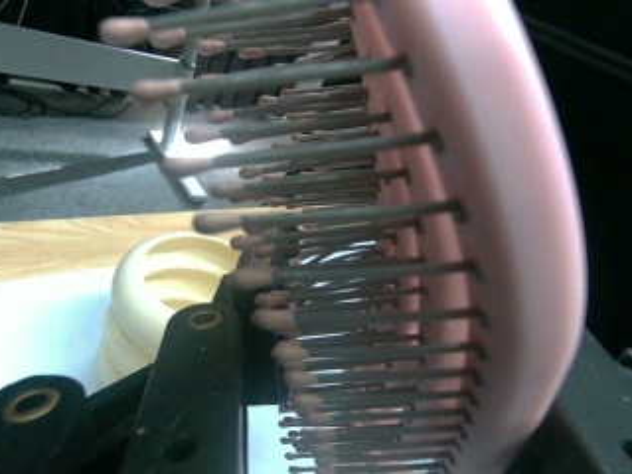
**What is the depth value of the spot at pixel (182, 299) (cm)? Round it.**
31 cm

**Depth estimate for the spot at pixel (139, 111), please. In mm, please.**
2036 mm

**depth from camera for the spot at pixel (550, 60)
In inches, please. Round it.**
42 in

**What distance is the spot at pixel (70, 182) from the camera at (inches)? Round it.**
56 in

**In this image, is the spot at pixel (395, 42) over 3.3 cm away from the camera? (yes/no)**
Yes

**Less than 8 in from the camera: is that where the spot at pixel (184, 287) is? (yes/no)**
No

